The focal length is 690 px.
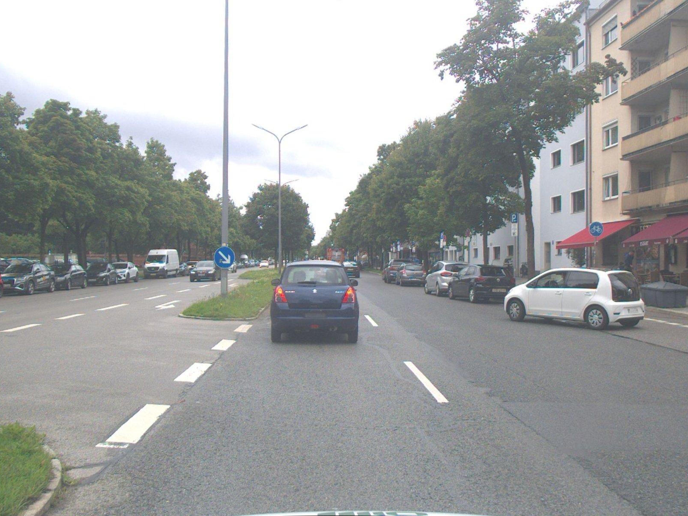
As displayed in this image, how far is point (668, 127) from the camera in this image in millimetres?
31600

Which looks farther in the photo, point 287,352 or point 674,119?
point 674,119

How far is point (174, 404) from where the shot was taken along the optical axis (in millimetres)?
7385

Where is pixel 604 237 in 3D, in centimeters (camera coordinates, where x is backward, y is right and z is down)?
(-3524, 1315, -101)

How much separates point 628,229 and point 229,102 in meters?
24.9

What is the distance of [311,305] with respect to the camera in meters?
12.5

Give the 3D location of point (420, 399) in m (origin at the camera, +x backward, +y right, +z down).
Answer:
(-7.88, 0.87, 1.52)

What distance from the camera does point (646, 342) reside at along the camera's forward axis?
1417 centimetres

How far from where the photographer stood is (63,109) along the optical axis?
43424mm

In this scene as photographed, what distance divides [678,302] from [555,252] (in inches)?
975

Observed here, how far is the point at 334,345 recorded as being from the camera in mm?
12625

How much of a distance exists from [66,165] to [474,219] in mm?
24273

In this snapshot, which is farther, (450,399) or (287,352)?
(287,352)

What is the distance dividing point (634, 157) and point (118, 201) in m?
33.4

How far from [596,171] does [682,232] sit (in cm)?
1367

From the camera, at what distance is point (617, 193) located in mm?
38340

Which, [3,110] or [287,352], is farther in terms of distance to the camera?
[3,110]

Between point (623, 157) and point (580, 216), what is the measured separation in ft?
23.9

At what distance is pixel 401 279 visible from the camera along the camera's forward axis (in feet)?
148

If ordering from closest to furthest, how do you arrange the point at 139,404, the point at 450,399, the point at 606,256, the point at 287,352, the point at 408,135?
the point at 139,404 → the point at 450,399 → the point at 287,352 → the point at 606,256 → the point at 408,135

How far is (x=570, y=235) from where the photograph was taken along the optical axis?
44474 mm

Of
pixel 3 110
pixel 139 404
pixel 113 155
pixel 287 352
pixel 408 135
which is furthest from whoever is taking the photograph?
pixel 408 135

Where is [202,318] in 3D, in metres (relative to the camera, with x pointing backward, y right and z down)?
(-17.18, -3.51, 1.44)
